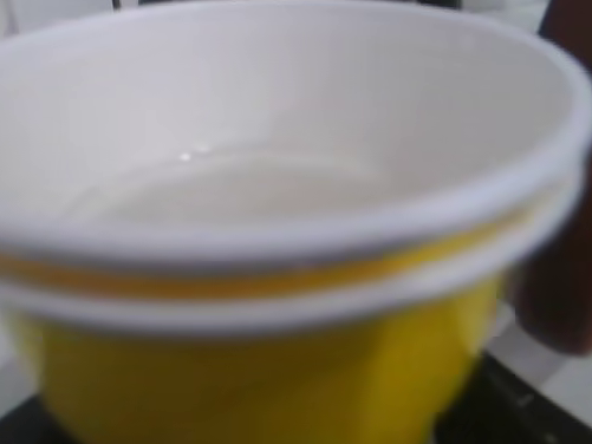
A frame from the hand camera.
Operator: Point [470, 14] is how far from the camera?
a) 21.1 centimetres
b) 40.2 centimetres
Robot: b) 40.2 centimetres
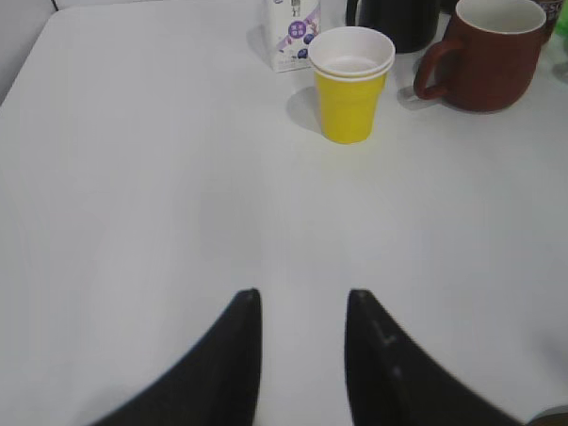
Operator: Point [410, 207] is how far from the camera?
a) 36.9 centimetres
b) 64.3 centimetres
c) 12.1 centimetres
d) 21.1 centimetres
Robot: a) 36.9 centimetres
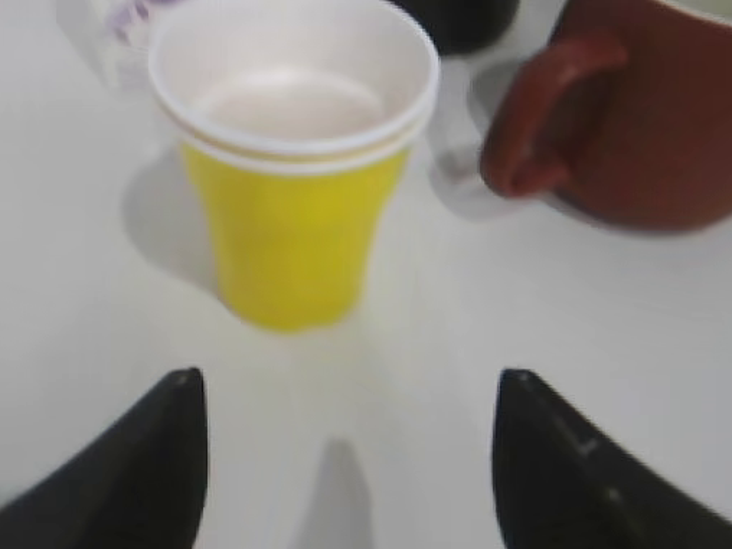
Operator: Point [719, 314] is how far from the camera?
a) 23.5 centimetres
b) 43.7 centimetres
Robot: a) 23.5 centimetres
